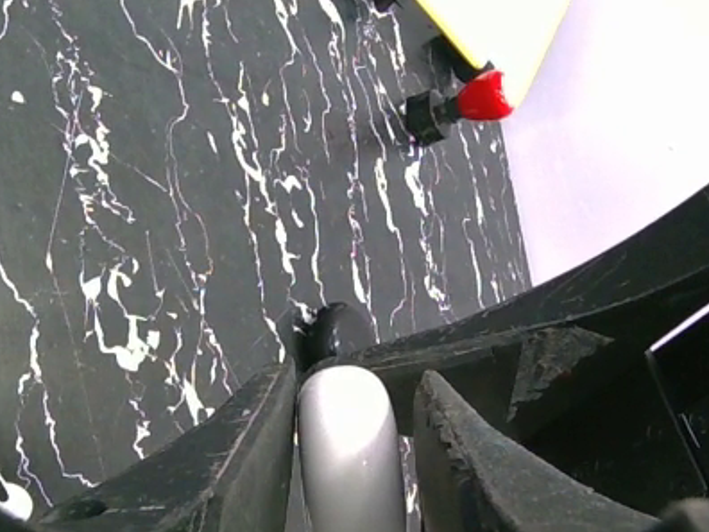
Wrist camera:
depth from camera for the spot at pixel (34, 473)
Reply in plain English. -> I'd say 23.1 cm.
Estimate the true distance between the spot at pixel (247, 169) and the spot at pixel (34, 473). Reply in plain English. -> They're about 18.7 cm apart.
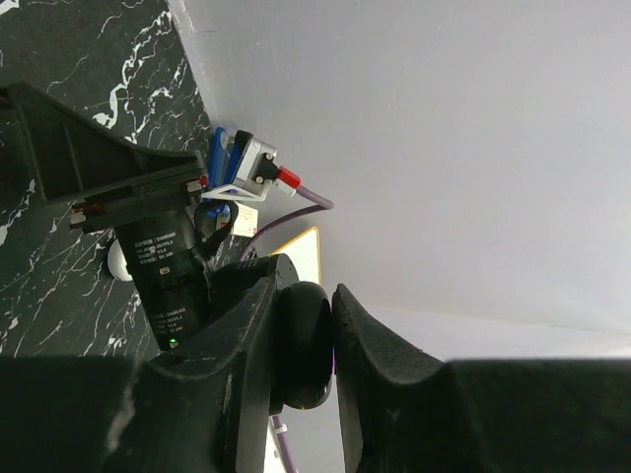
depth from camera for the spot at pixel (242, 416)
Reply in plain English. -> I'd say 7.4 cm.
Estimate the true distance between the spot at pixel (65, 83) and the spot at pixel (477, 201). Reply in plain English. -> They're about 64.6 cm apart.
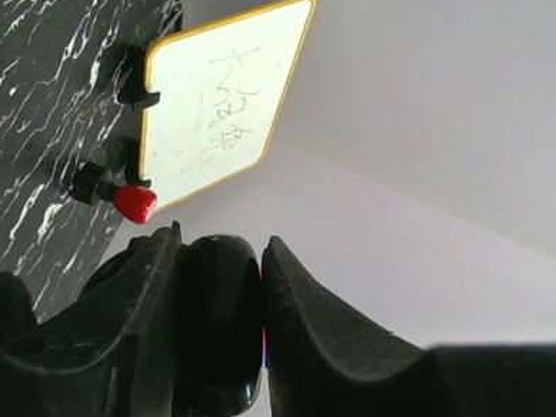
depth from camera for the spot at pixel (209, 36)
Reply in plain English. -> I'd say 53.4 cm.
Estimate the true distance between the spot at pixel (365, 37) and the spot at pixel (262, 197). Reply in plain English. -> They're about 30.4 cm apart.
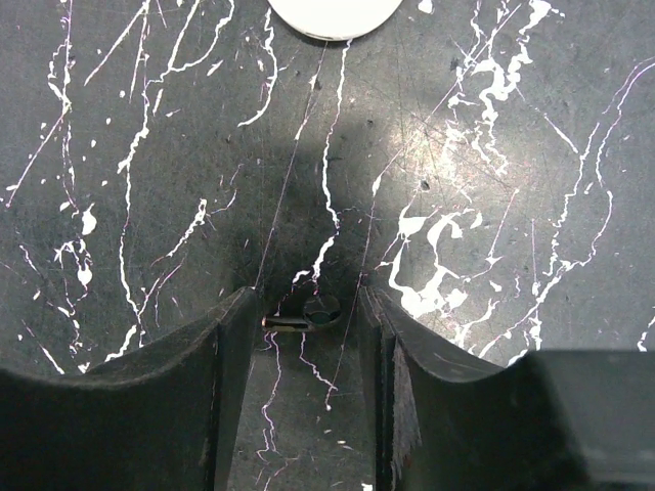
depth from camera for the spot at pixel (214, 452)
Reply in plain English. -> I'd say 9.0 cm.
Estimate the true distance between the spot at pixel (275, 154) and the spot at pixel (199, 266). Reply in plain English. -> They're about 5.3 cm apart.
